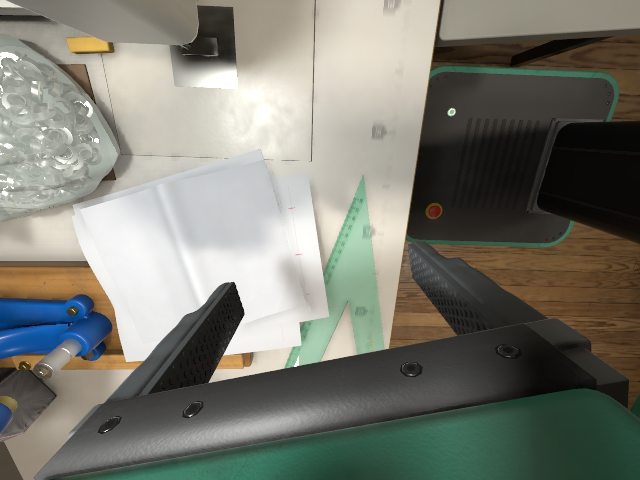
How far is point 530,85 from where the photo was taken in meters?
0.712

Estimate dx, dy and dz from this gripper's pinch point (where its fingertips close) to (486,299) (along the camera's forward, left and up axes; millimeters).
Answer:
(-84, -55, 5)

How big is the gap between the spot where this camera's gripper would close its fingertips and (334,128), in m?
0.157

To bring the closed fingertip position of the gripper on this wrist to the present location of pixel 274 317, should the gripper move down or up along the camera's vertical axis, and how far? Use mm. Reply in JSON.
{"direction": "down", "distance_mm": 60}

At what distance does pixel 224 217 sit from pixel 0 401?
22.1cm

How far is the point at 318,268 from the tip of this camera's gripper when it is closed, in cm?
12.0

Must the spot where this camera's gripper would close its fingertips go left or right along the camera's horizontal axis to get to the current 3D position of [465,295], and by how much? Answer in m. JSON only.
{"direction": "right", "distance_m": 0.052}

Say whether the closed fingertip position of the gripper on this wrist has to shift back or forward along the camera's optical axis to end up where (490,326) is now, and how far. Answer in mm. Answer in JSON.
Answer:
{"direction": "back", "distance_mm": 95}

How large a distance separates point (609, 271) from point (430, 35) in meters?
1.469

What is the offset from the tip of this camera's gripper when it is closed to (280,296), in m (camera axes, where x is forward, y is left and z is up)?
(0.122, 0.044, -0.034)

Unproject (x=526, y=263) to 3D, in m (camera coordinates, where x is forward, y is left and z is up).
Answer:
(1.165, -0.834, -0.095)

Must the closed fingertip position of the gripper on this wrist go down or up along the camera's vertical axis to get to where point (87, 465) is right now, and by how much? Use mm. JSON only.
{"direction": "down", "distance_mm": 20}

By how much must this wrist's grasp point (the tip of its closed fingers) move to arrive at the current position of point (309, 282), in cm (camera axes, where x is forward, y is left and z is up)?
(12.6, 1.3, -2.0)

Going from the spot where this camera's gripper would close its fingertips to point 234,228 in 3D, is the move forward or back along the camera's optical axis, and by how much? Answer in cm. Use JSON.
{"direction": "forward", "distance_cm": 10.5}

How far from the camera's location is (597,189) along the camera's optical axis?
2.048 ft

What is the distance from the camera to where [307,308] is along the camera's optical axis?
1.035 ft

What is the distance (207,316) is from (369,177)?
0.205m

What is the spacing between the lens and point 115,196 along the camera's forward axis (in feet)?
0.953

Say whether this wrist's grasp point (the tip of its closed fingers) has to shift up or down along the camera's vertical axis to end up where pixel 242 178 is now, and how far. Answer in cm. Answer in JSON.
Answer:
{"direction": "up", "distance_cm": 8.6}

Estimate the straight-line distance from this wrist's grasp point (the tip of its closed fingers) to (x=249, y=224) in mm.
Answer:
135
